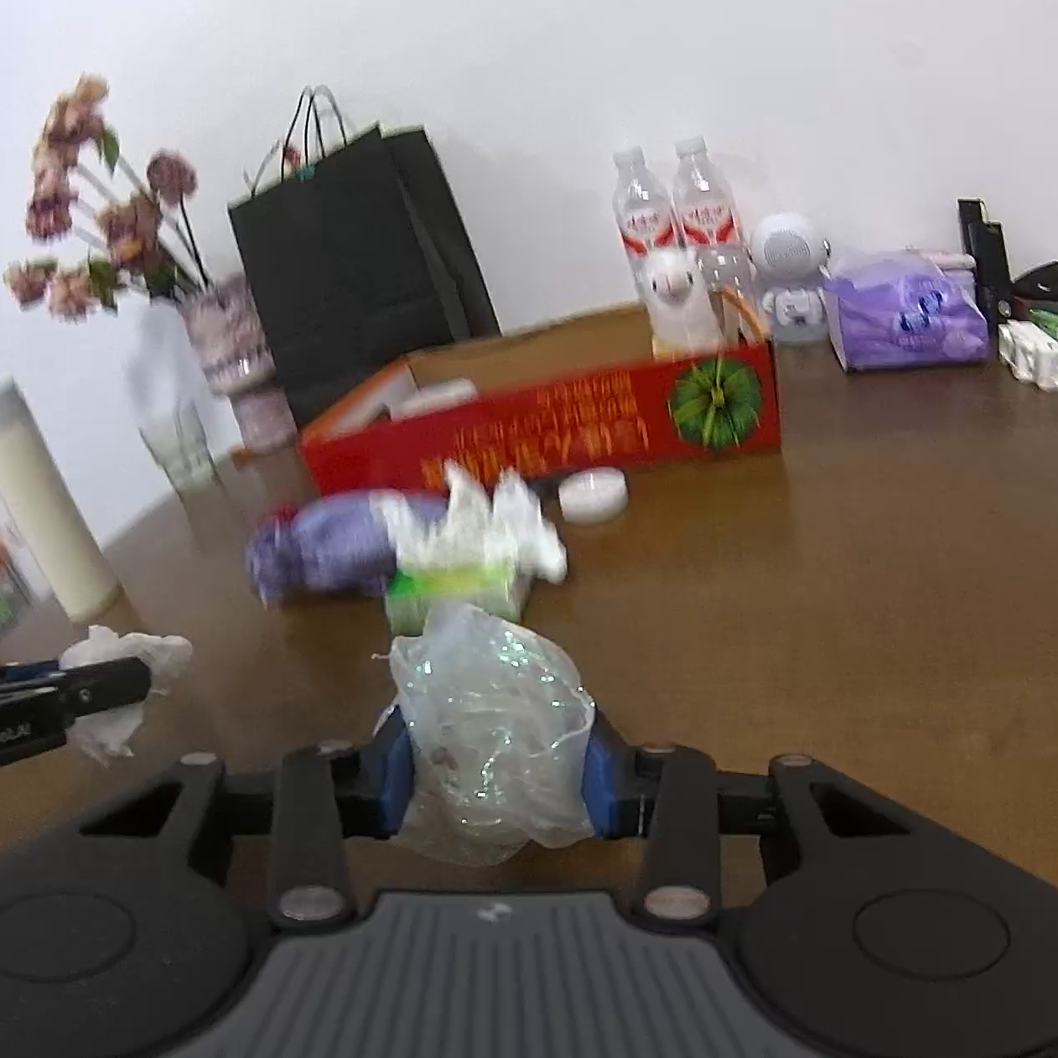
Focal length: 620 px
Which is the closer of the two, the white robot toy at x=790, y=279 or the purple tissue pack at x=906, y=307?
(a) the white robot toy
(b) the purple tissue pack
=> (b)
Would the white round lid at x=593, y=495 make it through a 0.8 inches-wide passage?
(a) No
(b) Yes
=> (a)
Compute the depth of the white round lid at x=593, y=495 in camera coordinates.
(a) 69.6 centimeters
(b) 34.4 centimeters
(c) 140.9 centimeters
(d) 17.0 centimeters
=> (b)
